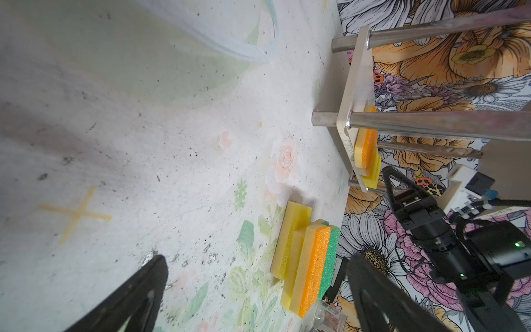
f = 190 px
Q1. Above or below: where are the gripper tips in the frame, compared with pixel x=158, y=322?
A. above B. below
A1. A. above

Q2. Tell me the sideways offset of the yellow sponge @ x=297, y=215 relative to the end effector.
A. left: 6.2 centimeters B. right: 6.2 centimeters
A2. B. right: 6.2 centimeters

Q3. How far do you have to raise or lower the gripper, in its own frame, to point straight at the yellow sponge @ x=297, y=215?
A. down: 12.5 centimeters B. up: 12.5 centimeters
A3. A. down: 12.5 centimeters

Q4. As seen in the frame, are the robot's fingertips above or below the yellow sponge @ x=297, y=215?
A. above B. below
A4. B. below

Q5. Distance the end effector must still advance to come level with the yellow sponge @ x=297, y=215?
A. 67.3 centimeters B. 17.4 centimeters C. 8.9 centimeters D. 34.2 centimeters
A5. B. 17.4 centimeters

